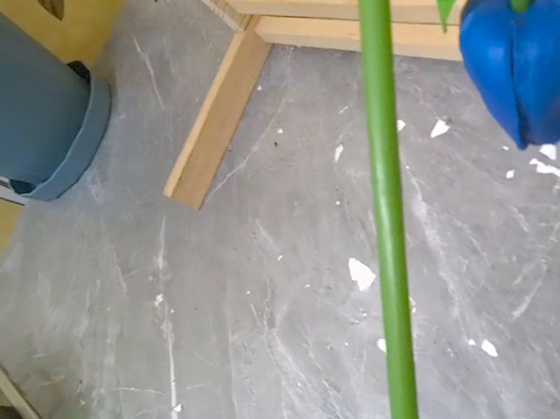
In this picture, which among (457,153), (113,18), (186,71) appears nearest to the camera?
(457,153)

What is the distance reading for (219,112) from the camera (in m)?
0.40

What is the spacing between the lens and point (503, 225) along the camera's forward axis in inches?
9.30

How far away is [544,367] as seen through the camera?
7.84 inches

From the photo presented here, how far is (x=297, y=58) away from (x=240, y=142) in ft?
0.23

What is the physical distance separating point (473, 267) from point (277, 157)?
0.554 ft

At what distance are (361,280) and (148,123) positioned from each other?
28.4 cm

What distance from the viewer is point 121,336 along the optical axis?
0.41 m

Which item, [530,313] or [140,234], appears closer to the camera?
[530,313]

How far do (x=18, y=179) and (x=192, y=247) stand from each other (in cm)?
24.1

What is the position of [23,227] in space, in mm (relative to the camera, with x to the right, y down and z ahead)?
(-240, 21, 587)

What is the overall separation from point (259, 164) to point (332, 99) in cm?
6.7

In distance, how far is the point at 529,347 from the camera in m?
0.21

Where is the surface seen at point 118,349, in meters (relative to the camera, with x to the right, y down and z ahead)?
(-0.112, 0.098, 0.411)

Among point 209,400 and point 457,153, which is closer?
point 457,153

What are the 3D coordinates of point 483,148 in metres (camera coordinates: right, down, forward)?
(0.107, -0.030, 0.260)

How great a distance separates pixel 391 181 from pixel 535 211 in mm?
176

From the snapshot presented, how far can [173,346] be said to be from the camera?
1.215ft

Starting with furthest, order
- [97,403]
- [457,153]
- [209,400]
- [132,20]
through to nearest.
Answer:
[132,20]
[97,403]
[209,400]
[457,153]

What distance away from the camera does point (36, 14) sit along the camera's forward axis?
0.64m

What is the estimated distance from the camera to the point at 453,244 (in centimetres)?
25.2

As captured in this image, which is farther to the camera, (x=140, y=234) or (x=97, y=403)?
(x=140, y=234)

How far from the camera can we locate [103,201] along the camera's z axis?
0.50 metres
